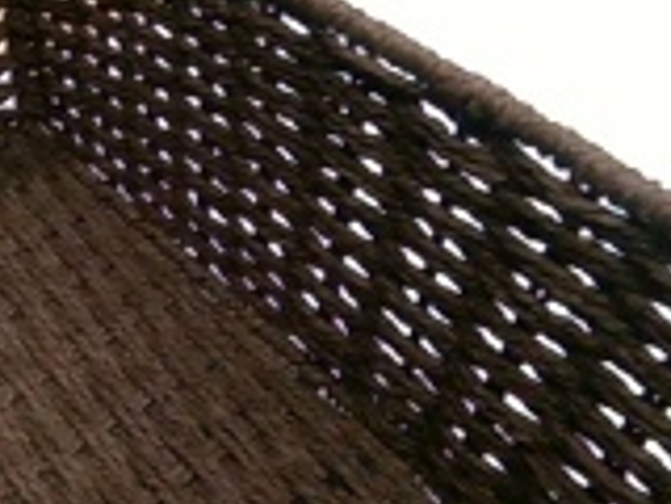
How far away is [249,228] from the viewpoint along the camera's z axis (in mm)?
264

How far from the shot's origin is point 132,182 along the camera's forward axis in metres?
0.303

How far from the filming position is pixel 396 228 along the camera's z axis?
0.215 metres

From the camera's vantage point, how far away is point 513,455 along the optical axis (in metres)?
0.220

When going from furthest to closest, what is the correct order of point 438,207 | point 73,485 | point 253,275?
1. point 253,275
2. point 73,485
3. point 438,207

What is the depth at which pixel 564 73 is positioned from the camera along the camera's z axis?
425mm

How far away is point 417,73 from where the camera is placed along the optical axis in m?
0.188

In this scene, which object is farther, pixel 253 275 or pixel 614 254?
pixel 253 275

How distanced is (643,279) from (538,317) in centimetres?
2.8

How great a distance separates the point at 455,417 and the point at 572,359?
0.045 metres

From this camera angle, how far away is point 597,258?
0.177 metres

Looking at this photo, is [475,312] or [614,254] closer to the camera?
[614,254]

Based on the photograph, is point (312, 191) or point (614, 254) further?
point (312, 191)

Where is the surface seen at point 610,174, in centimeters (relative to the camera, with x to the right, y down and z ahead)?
(4.6, -1.3, 16.8)

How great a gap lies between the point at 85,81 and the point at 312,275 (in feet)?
0.349

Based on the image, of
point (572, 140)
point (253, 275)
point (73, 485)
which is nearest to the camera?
point (572, 140)

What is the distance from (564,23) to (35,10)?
0.866 feet

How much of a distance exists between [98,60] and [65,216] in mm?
56

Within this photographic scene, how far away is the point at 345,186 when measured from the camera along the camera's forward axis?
0.730 feet

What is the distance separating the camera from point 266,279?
0.881ft

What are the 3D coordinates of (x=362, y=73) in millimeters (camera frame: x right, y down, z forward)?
(5, -38, 199)

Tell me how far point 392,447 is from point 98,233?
0.120 metres

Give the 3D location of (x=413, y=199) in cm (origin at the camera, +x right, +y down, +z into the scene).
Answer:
(1.6, -1.1, 20.6)
